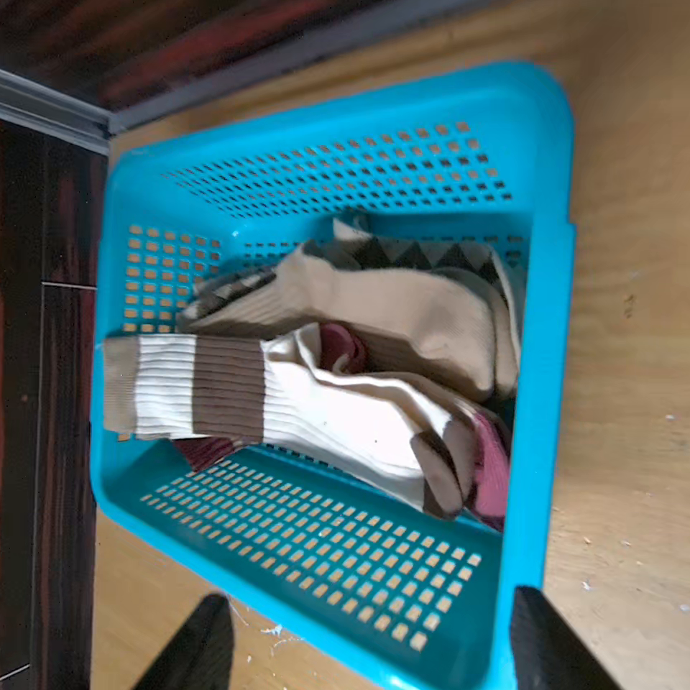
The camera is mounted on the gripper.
- does the tool need to go right to center on the plain tan ribbed sock at (x=407, y=320)
- Yes.
- Estimate the left/right move needed to align the gripper with the tan-brown argyle sock at (x=422, y=254). I need it in centimetres. No need to be exact.
- Right by 4 cm.
- What distance along the pointing axis separates the jaws from the plain tan ribbed sock at (x=407, y=320)? I need it in centimetres. No need to be exact.
- About 21 cm.
